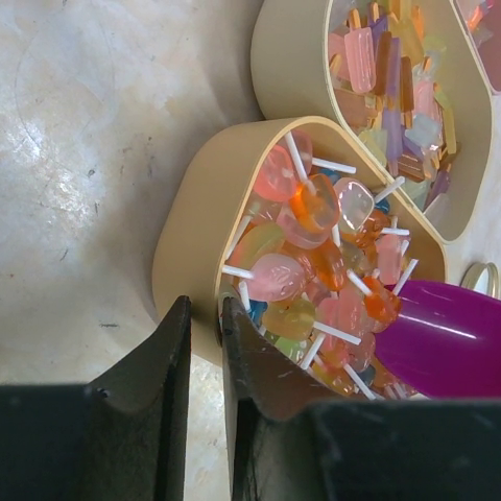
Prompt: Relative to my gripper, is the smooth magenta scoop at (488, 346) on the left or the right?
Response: Right.

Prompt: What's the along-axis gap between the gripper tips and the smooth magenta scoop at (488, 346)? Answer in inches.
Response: About 0.9in.

